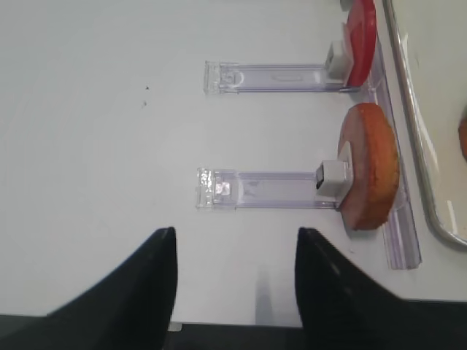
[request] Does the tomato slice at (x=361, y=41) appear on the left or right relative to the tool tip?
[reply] Right, no doubt.
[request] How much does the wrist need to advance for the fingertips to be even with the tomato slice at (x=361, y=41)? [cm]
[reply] I'd say 22.9 centimetres.
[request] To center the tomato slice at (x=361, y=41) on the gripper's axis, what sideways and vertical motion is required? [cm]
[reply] Move the gripper 11.3 centimetres to the right and 5.2 centimetres up.
